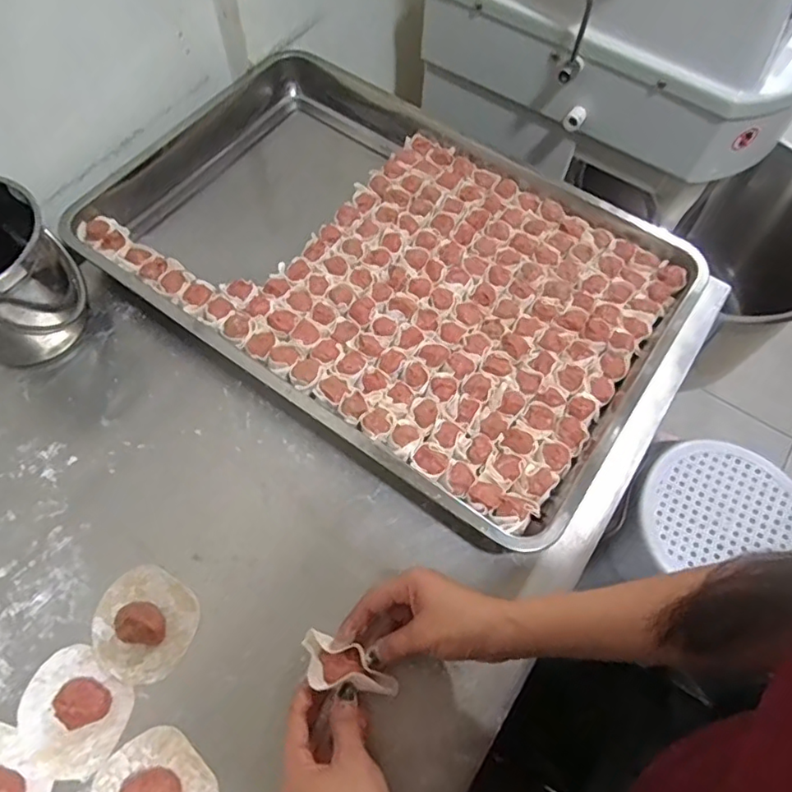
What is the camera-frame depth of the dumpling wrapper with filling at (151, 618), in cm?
46.2
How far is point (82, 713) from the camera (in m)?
0.420
